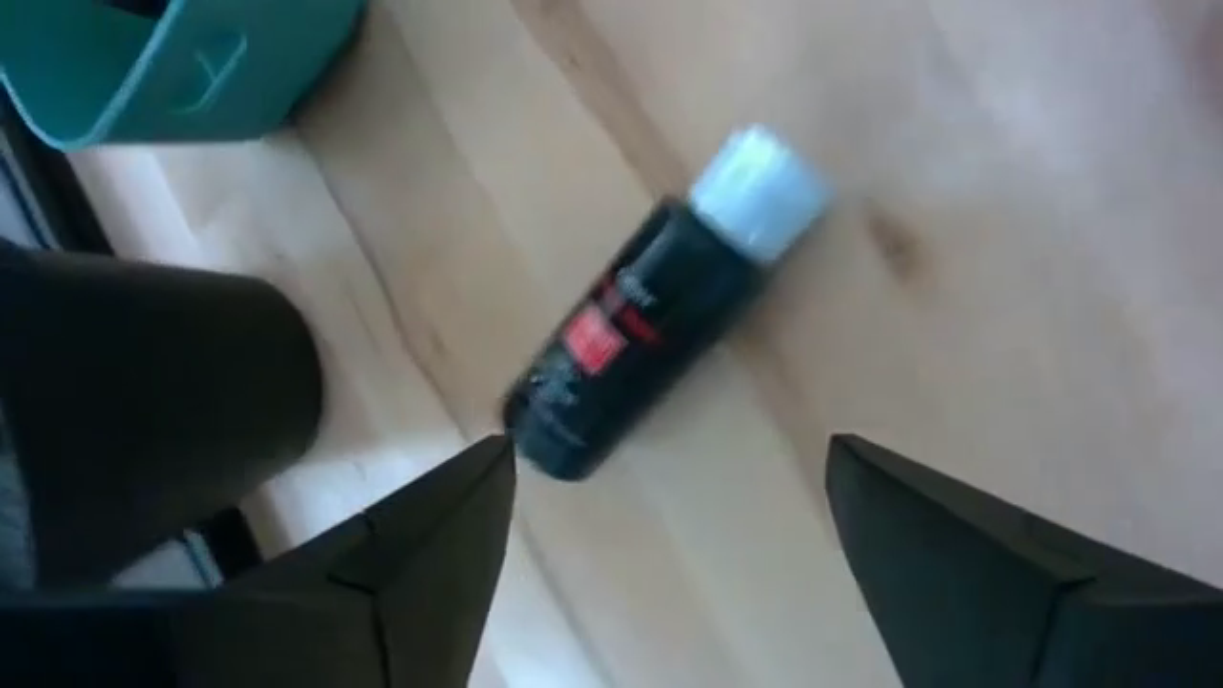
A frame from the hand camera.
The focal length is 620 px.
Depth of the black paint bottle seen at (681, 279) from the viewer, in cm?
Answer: 13.9 centimeters
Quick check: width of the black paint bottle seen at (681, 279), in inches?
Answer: 1.2 inches
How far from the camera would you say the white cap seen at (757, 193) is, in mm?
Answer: 131 millimeters
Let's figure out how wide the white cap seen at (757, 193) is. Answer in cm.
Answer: 2.5 centimeters
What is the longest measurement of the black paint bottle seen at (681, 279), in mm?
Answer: 97 millimeters
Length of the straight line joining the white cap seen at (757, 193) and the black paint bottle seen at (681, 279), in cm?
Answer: 2.4 centimeters
